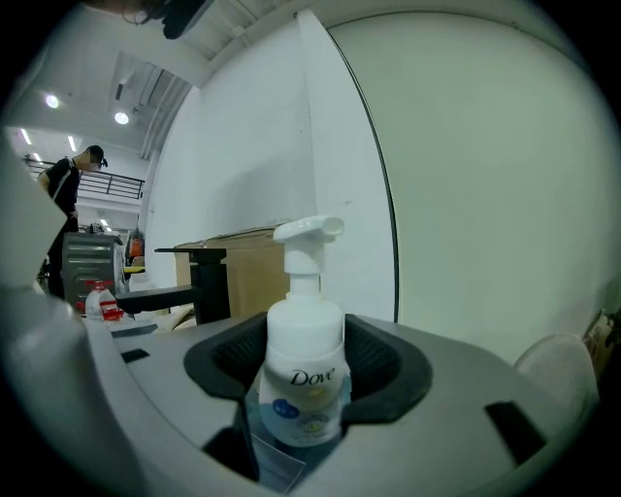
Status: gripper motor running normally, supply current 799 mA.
Q1. In this picture, how far from the camera is the surface at (288,211)? A rough figure will do. Don't use digits.
A1. Twenty-five centimetres

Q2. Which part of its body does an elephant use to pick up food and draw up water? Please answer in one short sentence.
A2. An elephant uses its trunk.

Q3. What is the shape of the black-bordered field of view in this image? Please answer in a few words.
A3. Roughly circular, cropped at the edges

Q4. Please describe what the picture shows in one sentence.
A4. A wide-angle view shows a white pump bottle labelled Dove between the dark jaws of a gripper, with pale walls, a cardboard box and a person in a dark cap in the background.

Q5. What is the distance between the surface at (428,238) and the surface at (299,324), measured point to point? A rough figure will do. Don't use digits.
A5. Twenty-nine centimetres

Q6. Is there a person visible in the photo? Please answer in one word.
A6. Yes

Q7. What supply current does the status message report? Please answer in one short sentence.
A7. The reported supply current is 799 mA.

